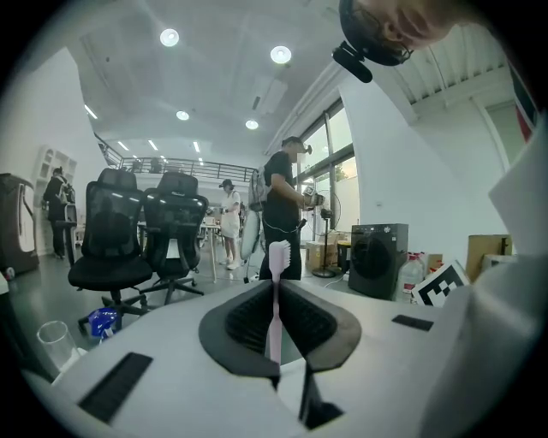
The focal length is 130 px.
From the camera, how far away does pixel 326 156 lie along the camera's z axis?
3.47m

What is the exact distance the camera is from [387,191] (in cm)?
169.1

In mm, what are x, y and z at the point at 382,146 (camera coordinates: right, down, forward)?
(1933, -1232, 1706)

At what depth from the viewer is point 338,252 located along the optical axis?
7.370 feet

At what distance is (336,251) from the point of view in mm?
2310

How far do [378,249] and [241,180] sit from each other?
5867mm

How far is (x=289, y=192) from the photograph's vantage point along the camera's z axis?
0.93 meters

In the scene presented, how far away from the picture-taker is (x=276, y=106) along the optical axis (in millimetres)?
3938

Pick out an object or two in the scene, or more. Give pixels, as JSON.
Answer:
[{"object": "clear cup", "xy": [56, 342]}]

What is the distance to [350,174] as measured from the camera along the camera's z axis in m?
2.77

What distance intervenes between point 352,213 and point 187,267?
10.281 feet

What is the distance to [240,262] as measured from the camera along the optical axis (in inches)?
98.15

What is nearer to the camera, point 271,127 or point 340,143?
point 340,143

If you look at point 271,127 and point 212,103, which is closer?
point 212,103

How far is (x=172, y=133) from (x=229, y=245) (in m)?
6.14

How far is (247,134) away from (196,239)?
20.329 ft

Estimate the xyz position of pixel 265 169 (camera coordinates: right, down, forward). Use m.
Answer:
(-0.055, -0.391, 1.043)
